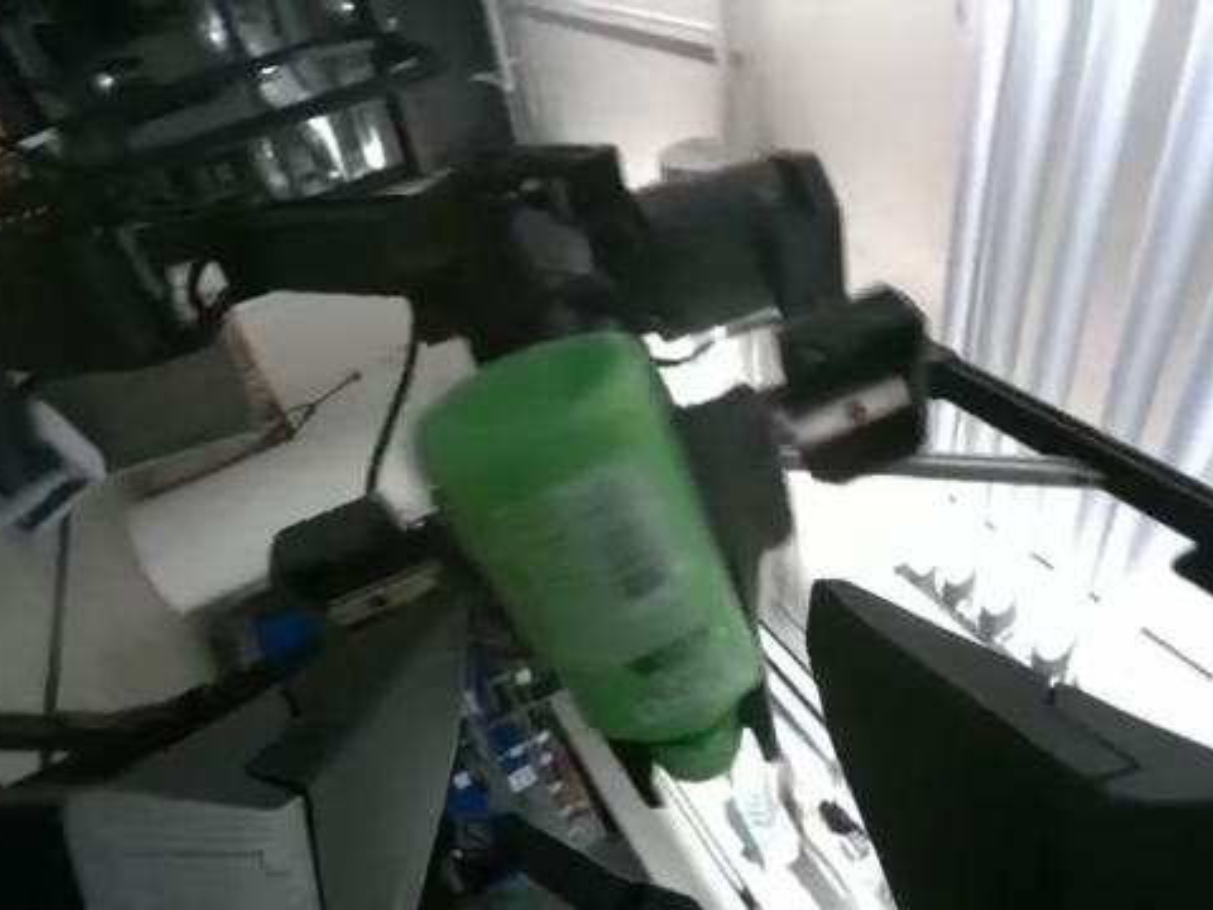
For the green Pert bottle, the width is 1.4 inches.
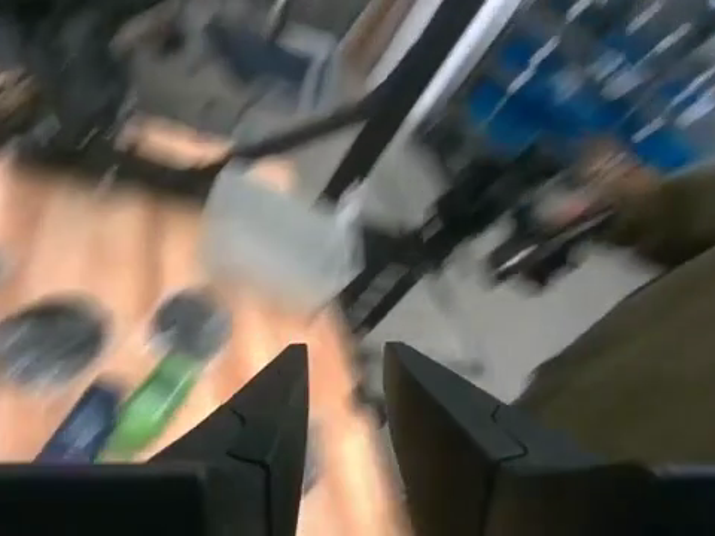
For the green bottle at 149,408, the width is 1.4 inches.
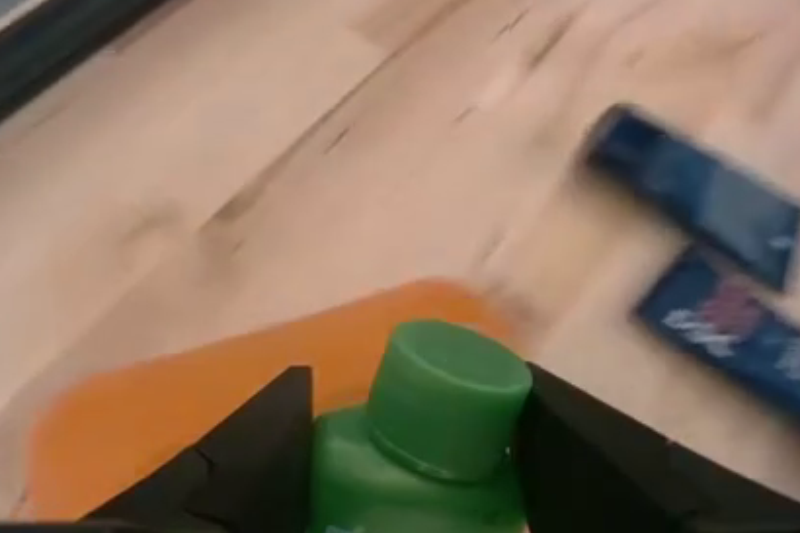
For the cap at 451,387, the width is 0.8 inches.
